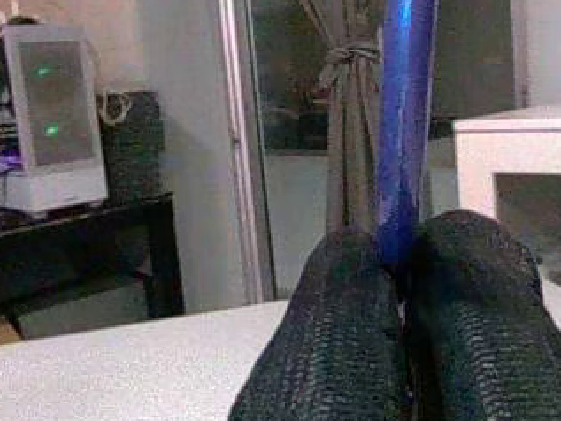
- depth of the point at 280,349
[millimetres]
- around 70 millimetres
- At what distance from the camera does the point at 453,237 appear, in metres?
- around 0.088 metres
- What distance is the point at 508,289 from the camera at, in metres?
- around 0.077 metres
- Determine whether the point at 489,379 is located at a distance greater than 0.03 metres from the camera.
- yes
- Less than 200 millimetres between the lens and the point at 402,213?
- yes
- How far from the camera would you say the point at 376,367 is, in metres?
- around 0.066 metres
